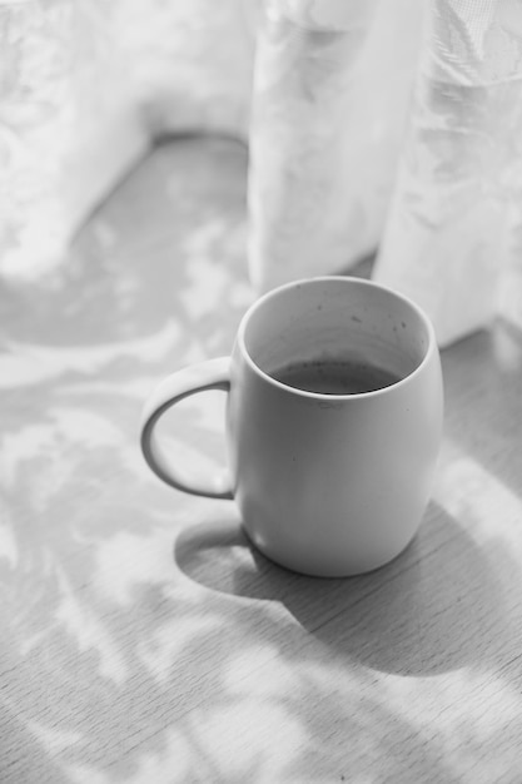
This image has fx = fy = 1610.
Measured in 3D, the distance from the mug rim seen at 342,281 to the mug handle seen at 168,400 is 9.3 cm.
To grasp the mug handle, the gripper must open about 3.7 cm.
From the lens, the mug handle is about 64.7 cm away.
